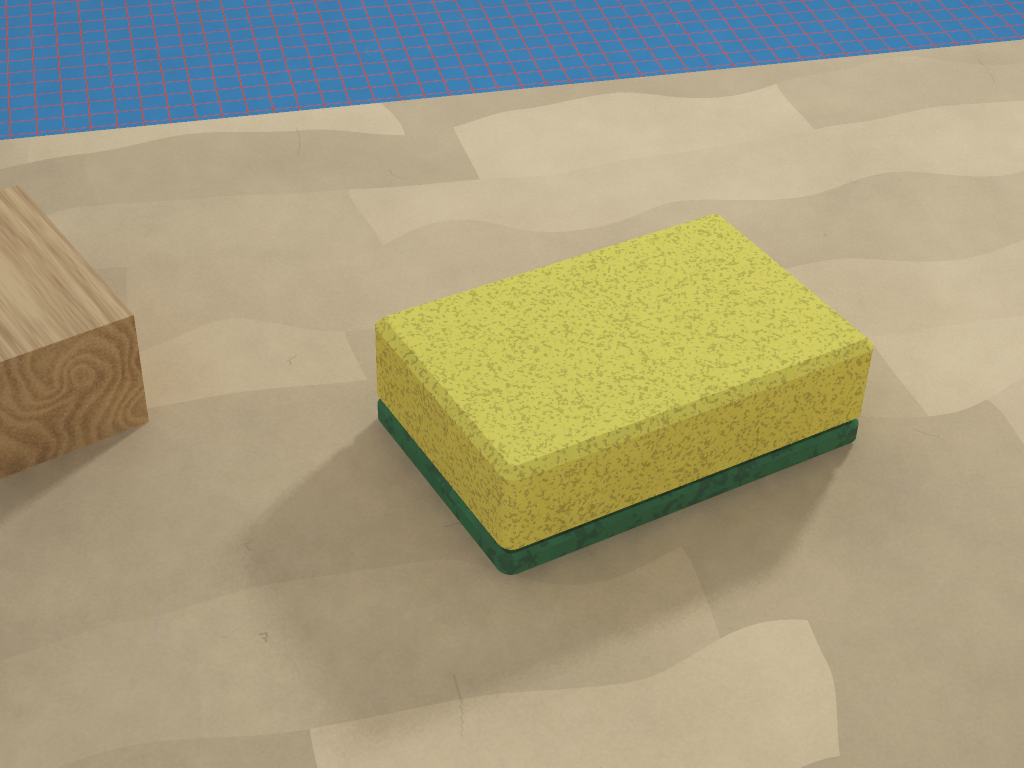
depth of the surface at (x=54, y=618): 33.6cm
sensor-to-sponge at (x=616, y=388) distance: 35.1cm
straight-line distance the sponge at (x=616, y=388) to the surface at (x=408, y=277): 9.6cm
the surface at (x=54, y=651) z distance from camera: 32.9cm
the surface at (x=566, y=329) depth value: 36.6cm
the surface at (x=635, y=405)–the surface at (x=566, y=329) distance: 2.9cm
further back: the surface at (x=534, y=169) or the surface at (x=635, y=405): the surface at (x=534, y=169)
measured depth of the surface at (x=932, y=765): 31.3cm
